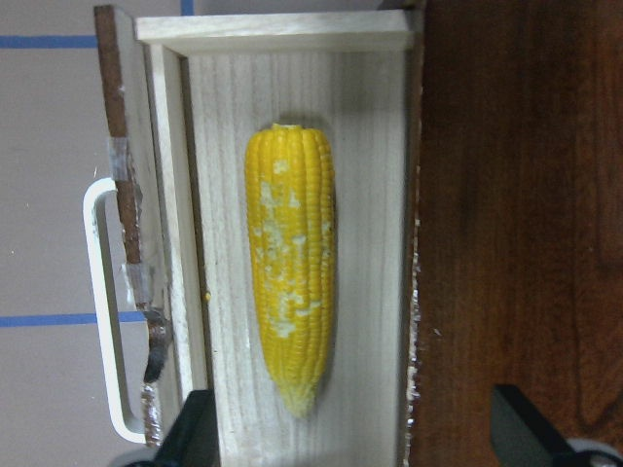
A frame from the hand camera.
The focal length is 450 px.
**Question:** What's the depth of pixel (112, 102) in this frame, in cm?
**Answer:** Approx. 20.0 centimeters

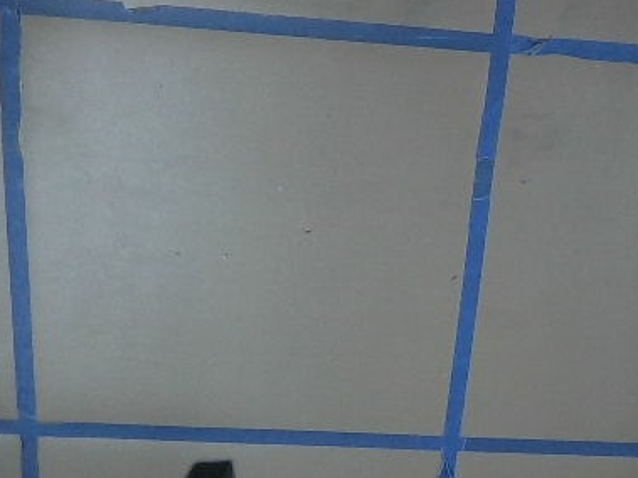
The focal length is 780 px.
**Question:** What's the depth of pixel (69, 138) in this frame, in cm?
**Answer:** Approx. 43.5 centimeters

